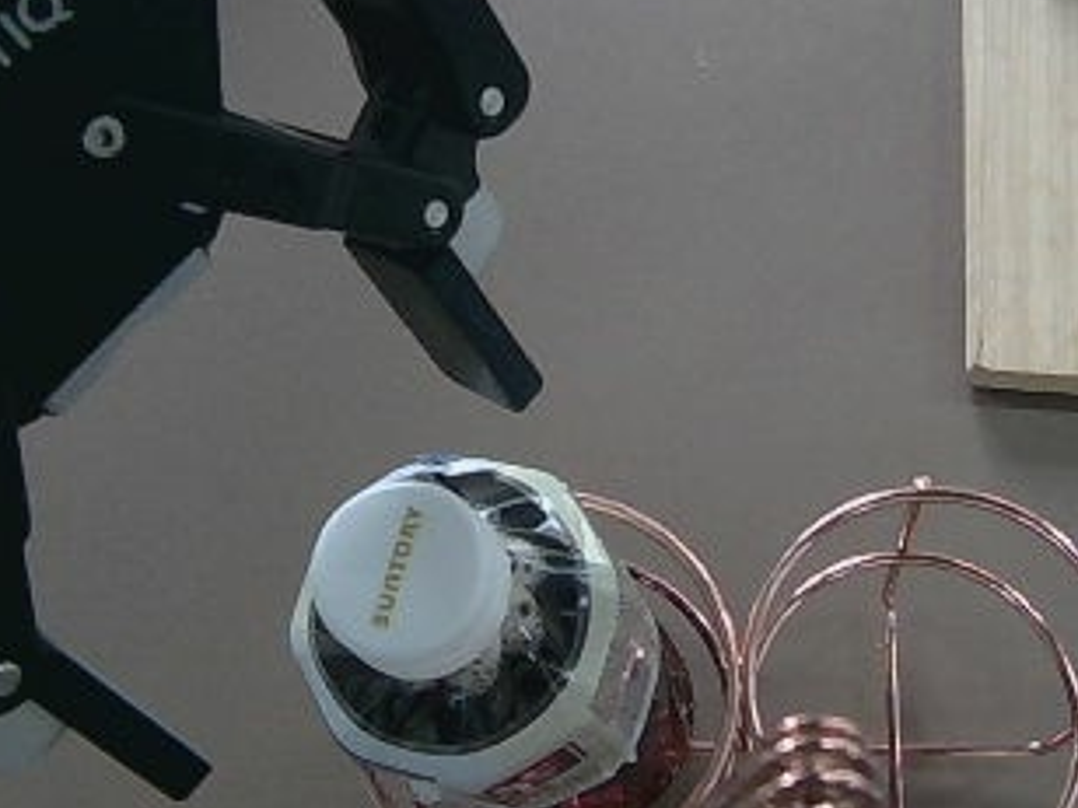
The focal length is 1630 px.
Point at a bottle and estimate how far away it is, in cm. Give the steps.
Location: (477, 652)
Edge pixels: (345, 747), (625, 574)
Size in pixels = √((625 − 345)² + (747 − 574)²) = 329 px
Physical size ≈ 6.3 cm
Distance = focal length × physical size / size in pixels = 1630 × 6.3 / 329 = 31.2 cm
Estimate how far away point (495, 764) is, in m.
0.32
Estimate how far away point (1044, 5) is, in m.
0.54
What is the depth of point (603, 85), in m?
0.54
